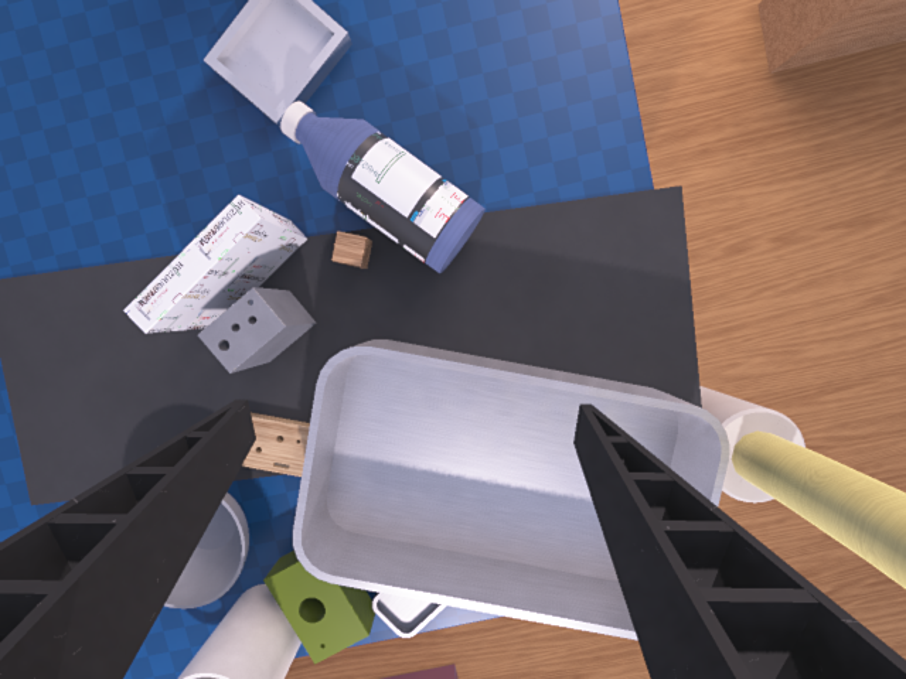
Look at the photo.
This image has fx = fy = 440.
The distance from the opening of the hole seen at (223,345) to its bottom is 11 mm.
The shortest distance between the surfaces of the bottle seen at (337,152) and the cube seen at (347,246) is 13 mm.
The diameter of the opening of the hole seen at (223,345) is 9 mm.
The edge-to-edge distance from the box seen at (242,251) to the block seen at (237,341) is 19 mm.
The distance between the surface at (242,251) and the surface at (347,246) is 87 mm.
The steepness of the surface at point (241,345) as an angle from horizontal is 0 deg.
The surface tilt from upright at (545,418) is 90 deg.
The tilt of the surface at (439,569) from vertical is 0 deg.
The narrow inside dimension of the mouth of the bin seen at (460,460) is 187 mm.
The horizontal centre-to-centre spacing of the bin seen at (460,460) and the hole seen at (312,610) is 219 mm.
